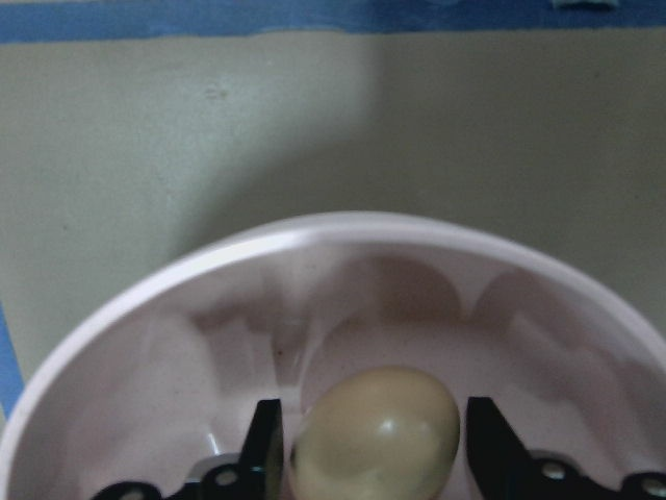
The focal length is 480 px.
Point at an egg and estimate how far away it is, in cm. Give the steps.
Pixel: (378, 438)
Edge pixels: (298, 433), (458, 433)
Apparent size = 458 - 298 = 160 px
Real size ~ 5.0 cm
Distance = focal length * real size / apparent size = 480 * 5.0 / 160 = 15.0 cm
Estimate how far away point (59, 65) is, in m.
0.134
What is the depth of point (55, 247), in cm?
15.2
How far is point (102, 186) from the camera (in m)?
0.146
